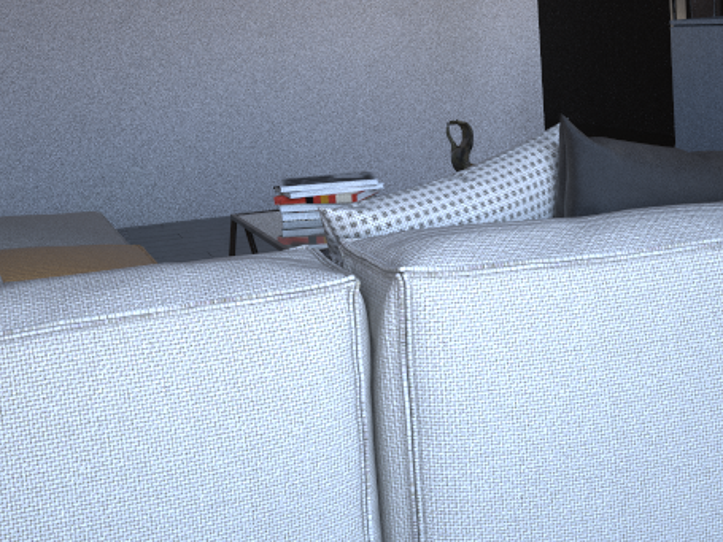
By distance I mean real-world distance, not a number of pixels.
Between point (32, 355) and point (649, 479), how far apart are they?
777mm

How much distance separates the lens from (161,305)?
166cm

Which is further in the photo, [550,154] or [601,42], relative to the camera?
[601,42]

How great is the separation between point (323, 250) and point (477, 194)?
127 centimetres

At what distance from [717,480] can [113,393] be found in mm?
775

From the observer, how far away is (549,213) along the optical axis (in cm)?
217

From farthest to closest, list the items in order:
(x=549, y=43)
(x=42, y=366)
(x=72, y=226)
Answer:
(x=549, y=43) > (x=72, y=226) > (x=42, y=366)

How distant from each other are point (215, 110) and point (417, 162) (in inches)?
42.3

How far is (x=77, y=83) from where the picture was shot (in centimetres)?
663

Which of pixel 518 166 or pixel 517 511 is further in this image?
pixel 518 166

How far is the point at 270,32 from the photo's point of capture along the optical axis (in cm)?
685

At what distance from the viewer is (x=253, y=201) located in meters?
6.96

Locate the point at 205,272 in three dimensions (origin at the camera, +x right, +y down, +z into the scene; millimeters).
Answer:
(-191, 1, 1731)

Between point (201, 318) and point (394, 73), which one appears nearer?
point (201, 318)

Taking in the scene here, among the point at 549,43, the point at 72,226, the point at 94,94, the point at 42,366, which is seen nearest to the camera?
the point at 42,366

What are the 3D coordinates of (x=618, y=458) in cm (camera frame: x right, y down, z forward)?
(32, 23, 178)

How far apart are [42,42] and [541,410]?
5248mm

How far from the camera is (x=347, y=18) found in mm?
6942

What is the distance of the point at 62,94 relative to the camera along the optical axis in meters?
6.62

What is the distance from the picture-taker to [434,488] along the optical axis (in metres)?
1.76

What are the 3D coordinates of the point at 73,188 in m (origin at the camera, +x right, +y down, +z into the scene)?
(-1.37, -0.39, 6.71)

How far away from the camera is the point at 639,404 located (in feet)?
5.86

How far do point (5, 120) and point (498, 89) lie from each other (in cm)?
247
